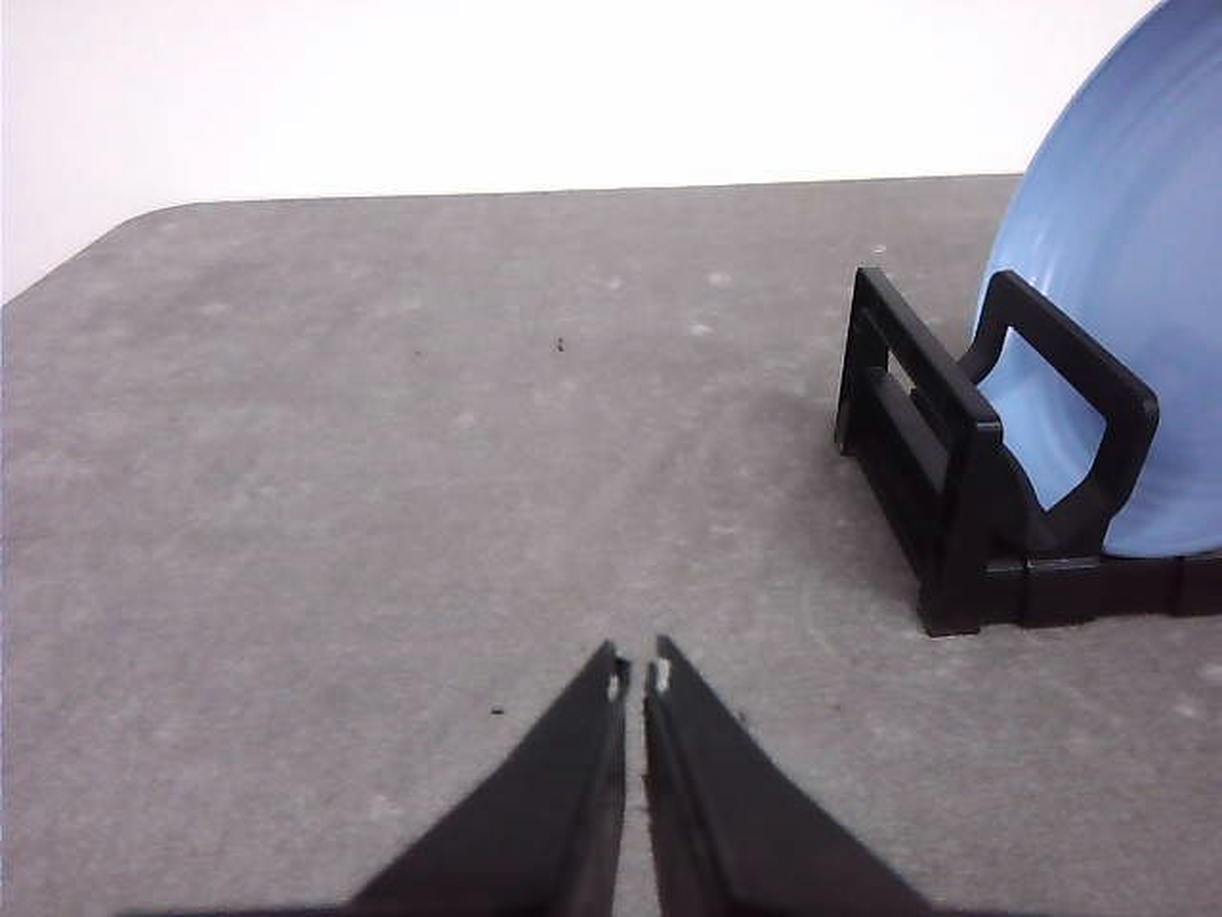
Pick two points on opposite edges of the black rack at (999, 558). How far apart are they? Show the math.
Actual size ≈ 13.1 cm
Opposite edges: (1010, 271), (1038, 626)
Apparent size = √((1038 − 1010)² + (626 − 271)²) = 356 px
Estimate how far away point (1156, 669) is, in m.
0.266
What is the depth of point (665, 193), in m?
0.683
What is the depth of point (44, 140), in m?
0.672
